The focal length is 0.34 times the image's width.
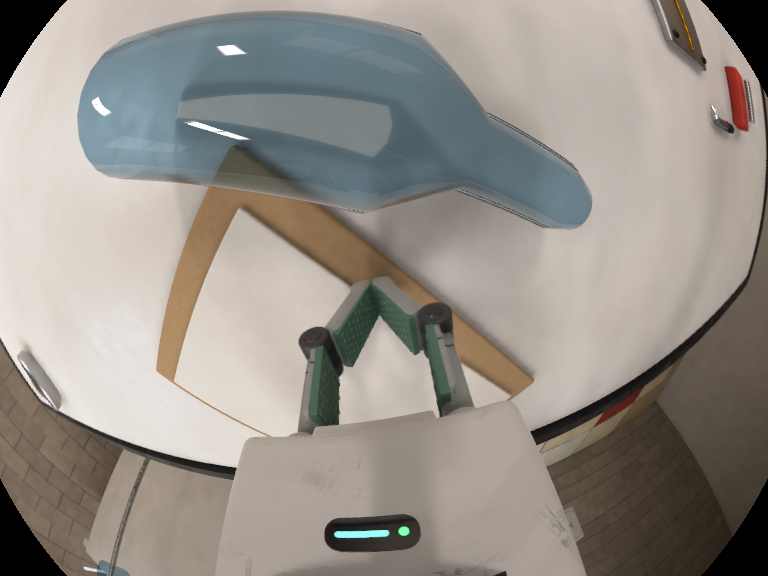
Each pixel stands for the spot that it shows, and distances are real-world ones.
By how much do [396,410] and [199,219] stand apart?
244 millimetres

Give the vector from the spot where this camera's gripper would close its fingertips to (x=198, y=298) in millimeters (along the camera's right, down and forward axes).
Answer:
(-142, 0, 11)

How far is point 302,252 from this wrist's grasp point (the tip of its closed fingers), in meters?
0.057

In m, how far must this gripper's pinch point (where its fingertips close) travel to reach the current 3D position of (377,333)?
0.043

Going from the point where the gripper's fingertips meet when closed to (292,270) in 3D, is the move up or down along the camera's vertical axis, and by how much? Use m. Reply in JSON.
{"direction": "up", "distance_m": 0.020}

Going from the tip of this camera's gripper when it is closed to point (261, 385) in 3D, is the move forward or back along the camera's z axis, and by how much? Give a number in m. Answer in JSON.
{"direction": "forward", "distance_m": 0.059}

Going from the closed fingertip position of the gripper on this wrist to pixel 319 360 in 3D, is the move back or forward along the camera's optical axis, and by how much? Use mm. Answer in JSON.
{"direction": "back", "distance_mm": 55}

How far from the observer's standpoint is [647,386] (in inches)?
87.57

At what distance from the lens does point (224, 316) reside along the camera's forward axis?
0.178 m

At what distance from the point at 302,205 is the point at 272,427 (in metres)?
0.253

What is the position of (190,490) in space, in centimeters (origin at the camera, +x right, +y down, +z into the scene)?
(-158.2, 165.5, 121.1)

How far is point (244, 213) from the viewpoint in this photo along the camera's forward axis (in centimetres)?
14.3

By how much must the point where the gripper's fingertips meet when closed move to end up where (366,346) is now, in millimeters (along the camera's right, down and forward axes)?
(-8, 37, 40)

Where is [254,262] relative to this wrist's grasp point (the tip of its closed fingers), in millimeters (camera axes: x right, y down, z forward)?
(-82, -26, 1)

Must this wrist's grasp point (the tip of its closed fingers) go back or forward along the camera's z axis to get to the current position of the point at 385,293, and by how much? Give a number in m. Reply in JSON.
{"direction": "back", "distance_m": 0.018}

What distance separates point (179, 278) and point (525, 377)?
347 mm

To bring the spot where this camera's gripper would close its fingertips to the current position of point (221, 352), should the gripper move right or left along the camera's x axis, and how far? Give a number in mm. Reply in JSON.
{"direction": "left", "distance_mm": 141}

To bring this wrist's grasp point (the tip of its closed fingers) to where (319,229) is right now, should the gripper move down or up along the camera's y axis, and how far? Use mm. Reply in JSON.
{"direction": "up", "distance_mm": 45}

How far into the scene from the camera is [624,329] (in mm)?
241

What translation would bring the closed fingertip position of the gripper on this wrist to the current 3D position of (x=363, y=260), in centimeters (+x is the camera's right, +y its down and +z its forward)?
(-0.8, -2.7, 1.0)
